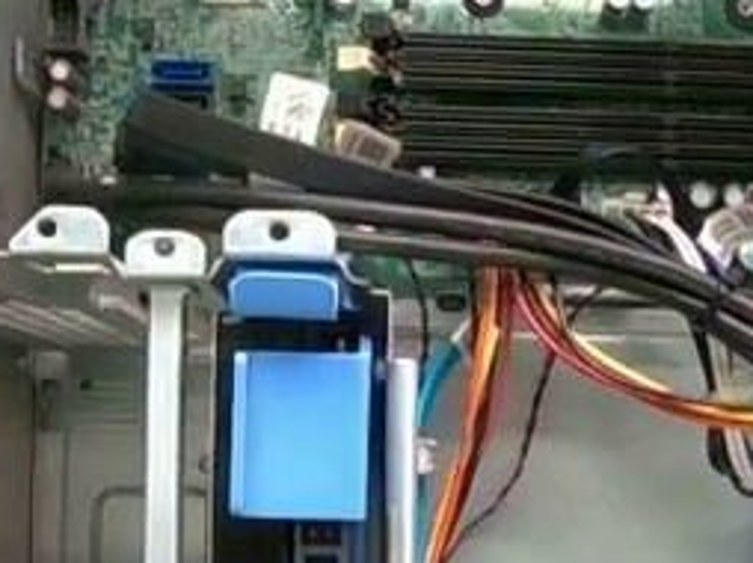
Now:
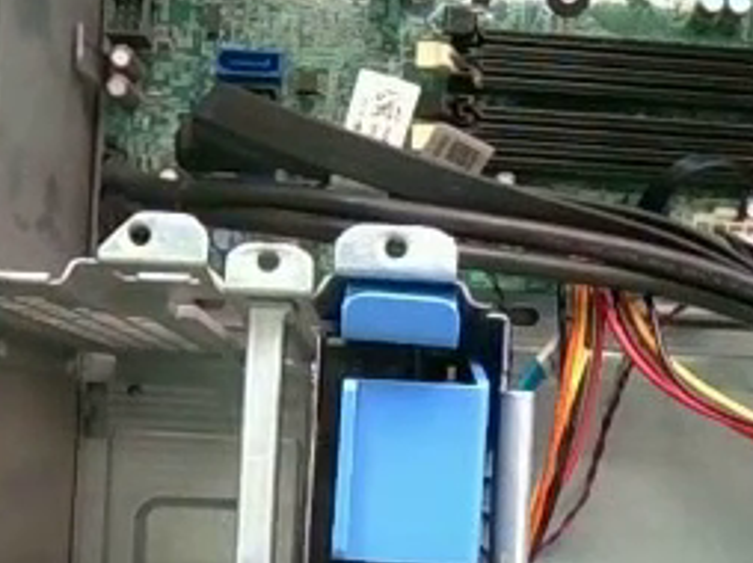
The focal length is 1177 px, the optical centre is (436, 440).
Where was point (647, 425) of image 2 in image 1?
[578, 406]
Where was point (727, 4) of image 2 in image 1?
[634, 0]
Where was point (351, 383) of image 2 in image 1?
[241, 355]
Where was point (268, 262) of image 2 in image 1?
[164, 248]
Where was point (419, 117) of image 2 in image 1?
[338, 116]
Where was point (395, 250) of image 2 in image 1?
[279, 233]
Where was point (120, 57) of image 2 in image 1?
[59, 71]
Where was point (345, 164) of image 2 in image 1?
[261, 162]
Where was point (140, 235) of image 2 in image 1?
[47, 228]
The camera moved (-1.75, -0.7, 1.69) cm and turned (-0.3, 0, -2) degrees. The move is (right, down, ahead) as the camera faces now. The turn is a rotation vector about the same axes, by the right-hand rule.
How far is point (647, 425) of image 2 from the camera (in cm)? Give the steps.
In image 1: (578, 406)
Lens distortion: small
Without the rotation = (578, 406) rotated by (0.3, 0, 2) degrees = (579, 405)
Disparity in x = 579 - 647 = -68 px
Pixels from centre = 579 - 436 = 143 px
Depth = (focal length × move right - pixels from centre × move ahead) / disparity = (1177 × (-1.75) - 143 × 1.69) / (-68) = (-2059.75 - 241.67) / (-68) = -2301.42 / (-68) = 33.8 cm
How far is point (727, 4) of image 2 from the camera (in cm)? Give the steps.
In image 1: (634, 0)
Lens distortion: small
Without the rotation = (634, 0) rotated by (0.3, 0, 2) degrees = (650, 0)
Disparity in x = 650 - 727 = -77 px
Pixels from centre = 650 - 436 = 214 px
Depth = (focal length × move right - pixels from centre × move ahead) / disparity = (1177 × (-1.75) - 214 × 1.69) / (-77) = (-2059.75 - 361.66) / (-77) = -2421.41 / (-77) = 31.4 cm
